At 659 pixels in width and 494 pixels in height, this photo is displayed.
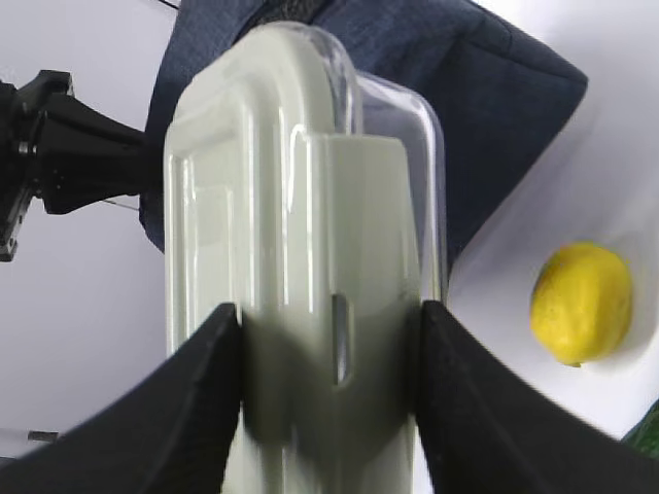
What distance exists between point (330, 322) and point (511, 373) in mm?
33

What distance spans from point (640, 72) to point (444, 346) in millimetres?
313

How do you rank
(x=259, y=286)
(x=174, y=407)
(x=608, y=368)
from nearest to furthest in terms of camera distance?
(x=174, y=407), (x=259, y=286), (x=608, y=368)

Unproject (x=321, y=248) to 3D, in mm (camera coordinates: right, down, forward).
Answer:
(-2, 4, 94)

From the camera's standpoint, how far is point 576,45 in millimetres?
374

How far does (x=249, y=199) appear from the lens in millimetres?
106

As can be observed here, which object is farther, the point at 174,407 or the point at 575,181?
the point at 575,181

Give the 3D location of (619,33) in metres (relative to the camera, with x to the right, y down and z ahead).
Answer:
(0.195, -0.132, 0.345)

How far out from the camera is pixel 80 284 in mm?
893

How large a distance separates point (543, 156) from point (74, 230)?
0.787 metres

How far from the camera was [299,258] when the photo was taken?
0.098 m

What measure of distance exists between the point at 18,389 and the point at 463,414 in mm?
1025

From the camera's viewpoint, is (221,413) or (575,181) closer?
(221,413)

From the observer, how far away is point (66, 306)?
0.891m

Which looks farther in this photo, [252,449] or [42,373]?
[42,373]

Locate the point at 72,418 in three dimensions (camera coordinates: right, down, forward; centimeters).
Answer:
(-47.3, 34.7, 93.1)

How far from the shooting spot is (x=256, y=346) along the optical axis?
10.5 cm

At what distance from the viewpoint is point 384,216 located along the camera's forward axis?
10.3cm

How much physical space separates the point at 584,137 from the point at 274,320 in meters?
0.317

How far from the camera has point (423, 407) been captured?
0.357 ft

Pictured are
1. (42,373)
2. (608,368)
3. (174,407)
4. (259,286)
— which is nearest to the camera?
(174,407)

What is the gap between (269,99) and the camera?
0.107 m

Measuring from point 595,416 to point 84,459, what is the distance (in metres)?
0.301
